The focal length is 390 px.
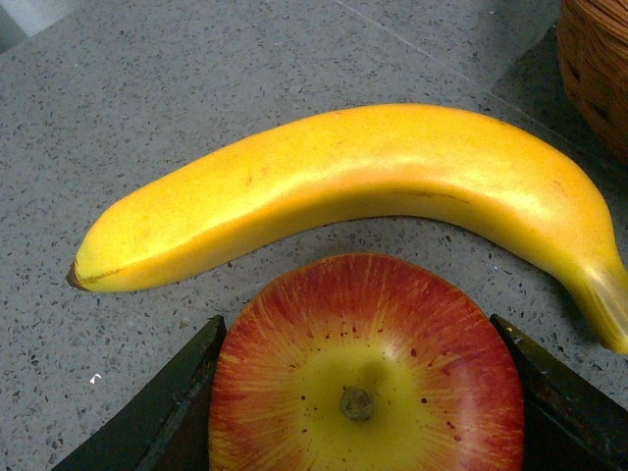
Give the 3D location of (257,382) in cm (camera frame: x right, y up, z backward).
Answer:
(-1.0, -2.6, -7.2)

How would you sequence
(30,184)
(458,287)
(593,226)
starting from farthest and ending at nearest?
1. (30,184)
2. (458,287)
3. (593,226)

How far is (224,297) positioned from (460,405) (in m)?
0.103

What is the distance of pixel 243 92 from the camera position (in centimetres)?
19.4

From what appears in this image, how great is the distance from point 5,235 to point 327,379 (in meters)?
0.177

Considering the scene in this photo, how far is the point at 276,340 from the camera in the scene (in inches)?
2.93

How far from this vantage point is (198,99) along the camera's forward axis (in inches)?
7.71

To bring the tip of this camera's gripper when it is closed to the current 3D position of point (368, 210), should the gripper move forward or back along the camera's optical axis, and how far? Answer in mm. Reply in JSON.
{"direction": "forward", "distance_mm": 43}

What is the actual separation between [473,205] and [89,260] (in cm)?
13.0

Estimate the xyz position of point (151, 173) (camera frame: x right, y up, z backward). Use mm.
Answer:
(-75, 31, -180)

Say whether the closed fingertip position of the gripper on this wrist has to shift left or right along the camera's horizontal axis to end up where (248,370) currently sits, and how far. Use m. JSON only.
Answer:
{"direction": "left", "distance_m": 0.021}

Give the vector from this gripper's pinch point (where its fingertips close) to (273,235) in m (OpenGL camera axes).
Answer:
(-0.024, 0.023, -0.043)

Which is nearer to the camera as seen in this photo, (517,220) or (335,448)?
(335,448)

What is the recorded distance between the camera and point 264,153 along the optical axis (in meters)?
0.131

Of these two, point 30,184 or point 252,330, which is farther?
point 30,184

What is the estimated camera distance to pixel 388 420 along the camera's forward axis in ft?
0.225

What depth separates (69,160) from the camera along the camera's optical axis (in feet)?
0.620

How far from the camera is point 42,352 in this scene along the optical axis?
0.150 meters

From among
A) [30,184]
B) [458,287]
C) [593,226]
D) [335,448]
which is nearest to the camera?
[335,448]

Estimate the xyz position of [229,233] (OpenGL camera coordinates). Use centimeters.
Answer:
(-2.8, 0.3, -13.0)

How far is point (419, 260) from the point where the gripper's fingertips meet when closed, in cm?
5.8

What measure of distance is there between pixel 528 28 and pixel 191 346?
8.49 inches

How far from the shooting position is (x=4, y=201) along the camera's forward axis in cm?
18.3

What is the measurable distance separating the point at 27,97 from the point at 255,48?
0.128 m

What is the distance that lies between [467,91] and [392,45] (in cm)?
4.7

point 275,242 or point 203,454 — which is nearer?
point 203,454

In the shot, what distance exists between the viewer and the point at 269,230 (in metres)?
0.139
